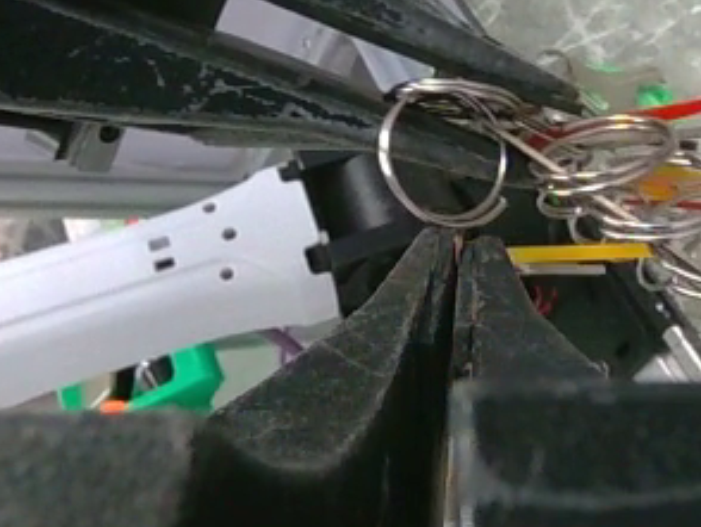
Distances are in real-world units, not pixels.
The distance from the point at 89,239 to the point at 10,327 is 47 mm.
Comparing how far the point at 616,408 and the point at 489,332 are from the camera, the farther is the point at 489,332.
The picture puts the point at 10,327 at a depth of 410 mm.
